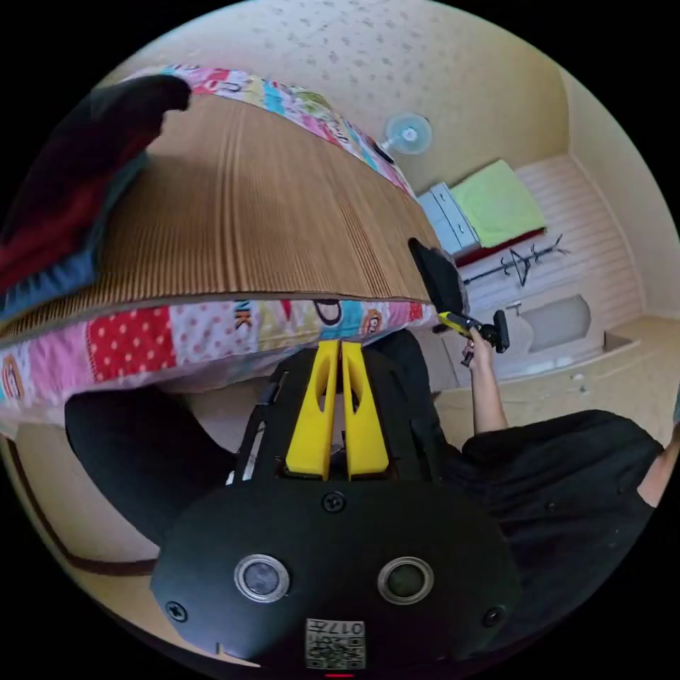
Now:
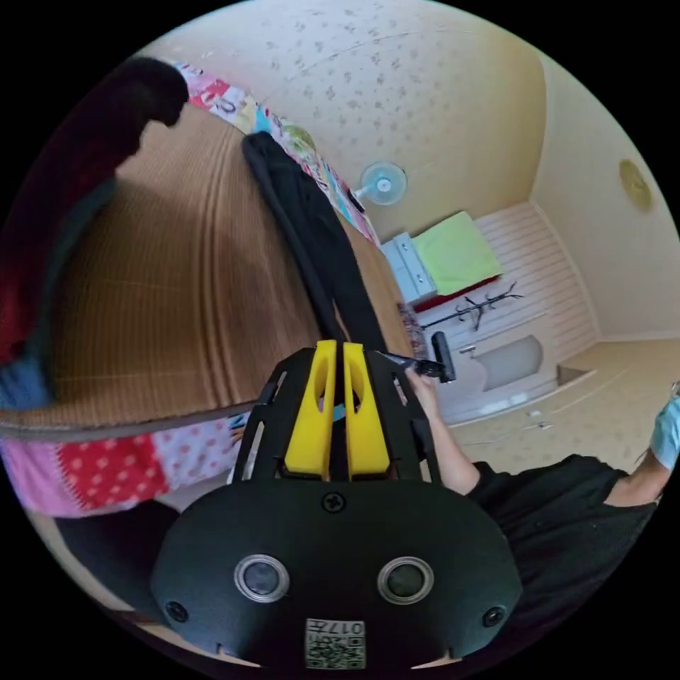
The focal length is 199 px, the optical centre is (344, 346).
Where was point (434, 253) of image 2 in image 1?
[475, 204]
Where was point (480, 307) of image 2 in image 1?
[526, 261]
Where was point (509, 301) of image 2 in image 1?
[556, 256]
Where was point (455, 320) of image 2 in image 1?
[500, 274]
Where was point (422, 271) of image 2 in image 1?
[463, 222]
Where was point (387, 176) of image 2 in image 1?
[411, 125]
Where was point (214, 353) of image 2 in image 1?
[229, 255]
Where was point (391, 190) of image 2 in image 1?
[417, 139]
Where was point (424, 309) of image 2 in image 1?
[468, 263]
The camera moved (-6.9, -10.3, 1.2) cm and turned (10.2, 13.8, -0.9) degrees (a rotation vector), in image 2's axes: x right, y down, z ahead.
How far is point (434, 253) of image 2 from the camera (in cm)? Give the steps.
In image 1: (475, 204)
Lens distortion: too large to triangulate
Estimated depth ≈ 207.8 cm
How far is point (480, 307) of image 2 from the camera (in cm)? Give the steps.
In image 1: (526, 261)
Lens distortion: too large to triangulate
Estimated depth ≈ 197.7 cm
